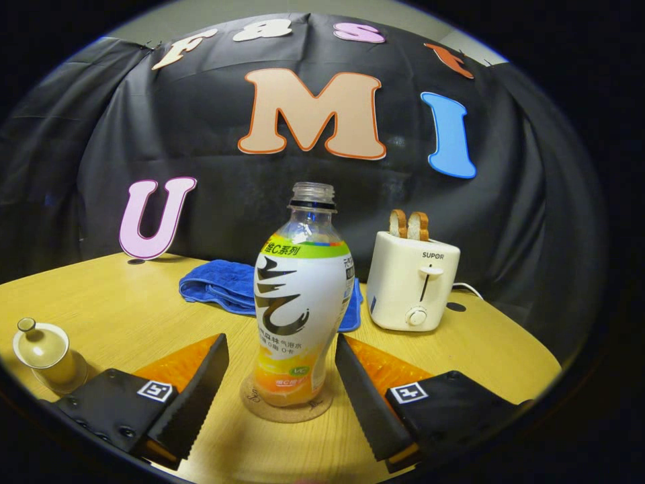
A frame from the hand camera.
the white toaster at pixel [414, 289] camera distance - 296 mm.
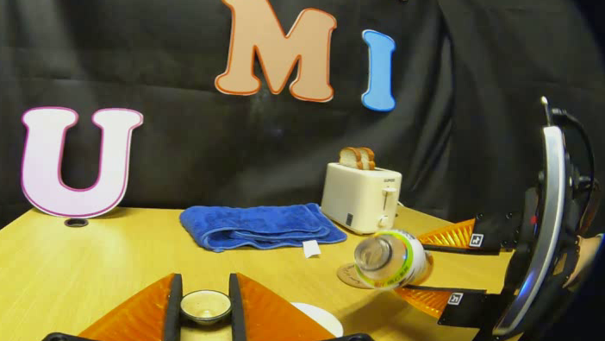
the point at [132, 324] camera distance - 82 mm.
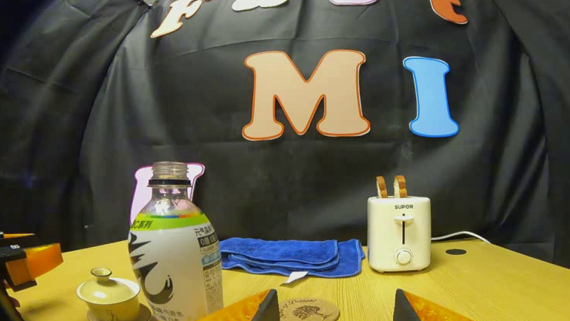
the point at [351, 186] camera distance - 761 mm.
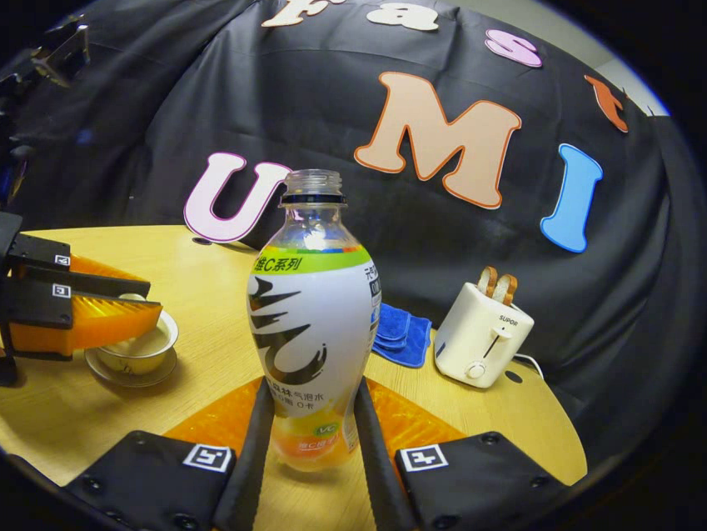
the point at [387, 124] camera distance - 608 mm.
